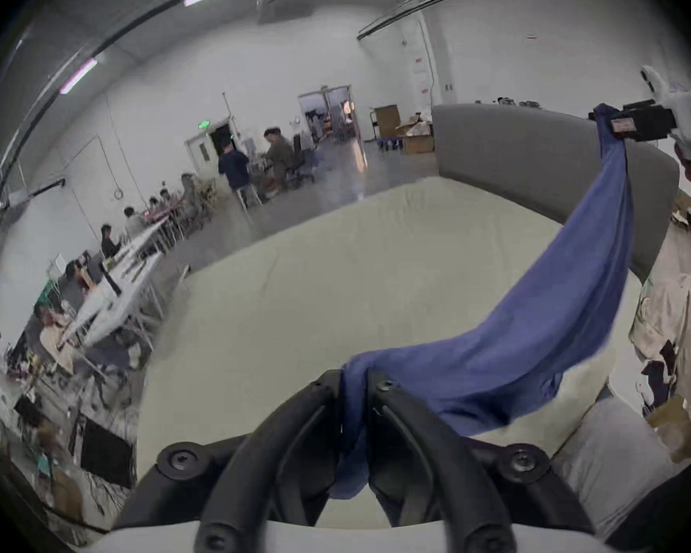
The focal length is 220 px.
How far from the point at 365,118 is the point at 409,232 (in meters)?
7.007

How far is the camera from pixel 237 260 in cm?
120.3

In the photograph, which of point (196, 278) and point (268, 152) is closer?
point (196, 278)

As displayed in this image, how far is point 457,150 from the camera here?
1158mm

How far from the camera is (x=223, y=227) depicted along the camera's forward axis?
11.485 ft

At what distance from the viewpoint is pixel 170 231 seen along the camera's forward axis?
153.46 inches

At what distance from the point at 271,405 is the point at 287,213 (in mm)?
2930

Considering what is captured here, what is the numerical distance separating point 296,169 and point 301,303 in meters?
3.847

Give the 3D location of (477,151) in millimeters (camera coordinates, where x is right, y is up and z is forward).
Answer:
(756, 723, 1020)

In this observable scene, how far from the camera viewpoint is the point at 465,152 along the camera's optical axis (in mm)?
1104

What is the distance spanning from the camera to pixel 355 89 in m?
5.374

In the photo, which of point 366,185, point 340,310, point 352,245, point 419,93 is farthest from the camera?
point 419,93

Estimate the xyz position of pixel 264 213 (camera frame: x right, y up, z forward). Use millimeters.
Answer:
(-1311, 1022, 3407)

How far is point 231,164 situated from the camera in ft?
10.296

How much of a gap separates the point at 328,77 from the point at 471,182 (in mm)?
6606

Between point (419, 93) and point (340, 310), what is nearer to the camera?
point (340, 310)

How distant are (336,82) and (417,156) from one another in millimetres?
4001

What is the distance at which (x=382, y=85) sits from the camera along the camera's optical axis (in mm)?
5476

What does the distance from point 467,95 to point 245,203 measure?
7029mm

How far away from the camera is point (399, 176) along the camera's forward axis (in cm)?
320.7

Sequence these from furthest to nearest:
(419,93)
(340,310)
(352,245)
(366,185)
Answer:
(419,93)
(366,185)
(352,245)
(340,310)

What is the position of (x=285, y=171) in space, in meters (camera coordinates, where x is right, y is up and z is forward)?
(-1.140, 1.985, 3.865)

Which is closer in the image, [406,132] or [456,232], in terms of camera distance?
[456,232]
